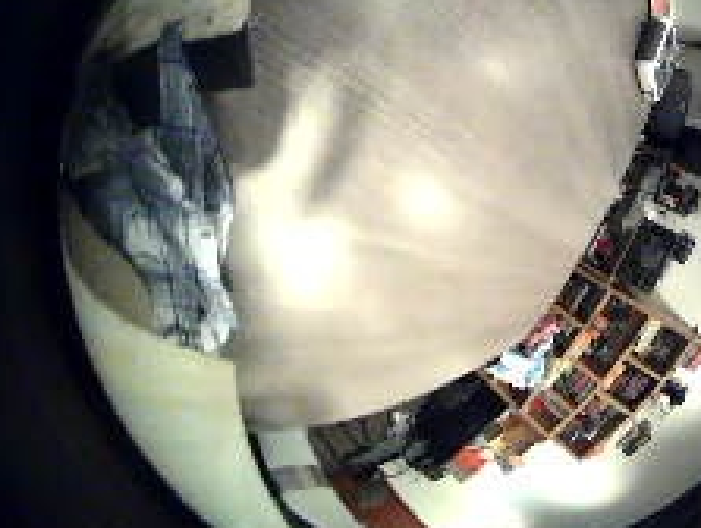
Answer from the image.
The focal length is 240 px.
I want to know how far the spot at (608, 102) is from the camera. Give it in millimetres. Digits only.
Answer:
137
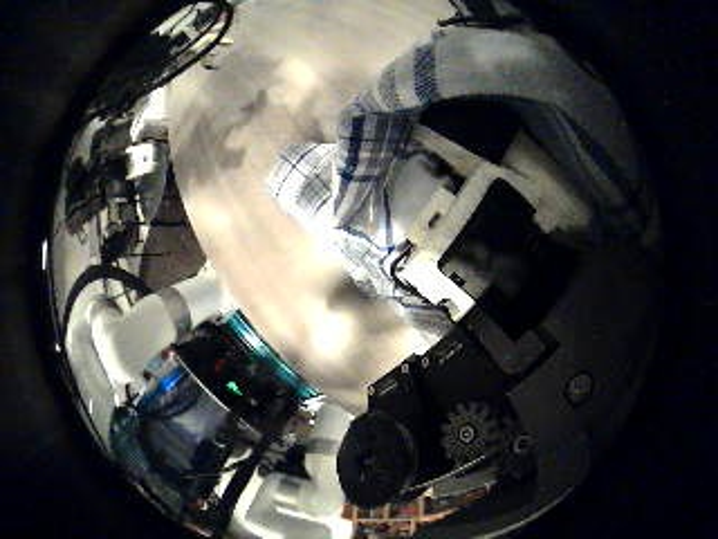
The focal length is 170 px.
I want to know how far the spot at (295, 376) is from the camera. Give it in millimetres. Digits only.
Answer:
387
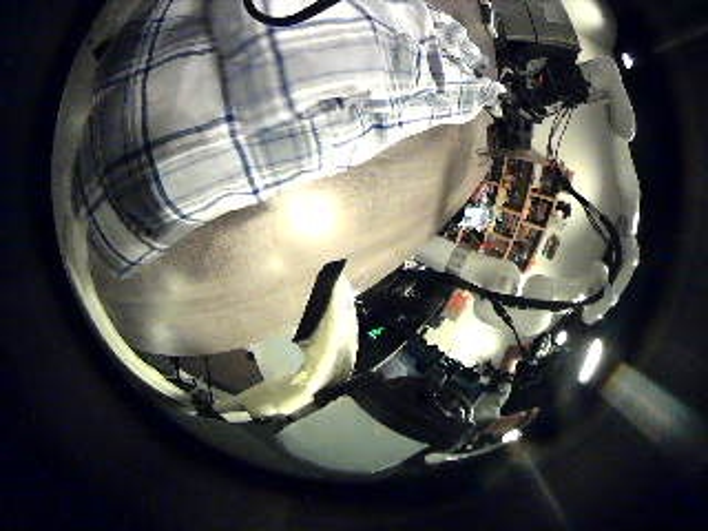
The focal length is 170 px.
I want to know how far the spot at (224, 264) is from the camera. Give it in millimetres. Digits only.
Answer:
95
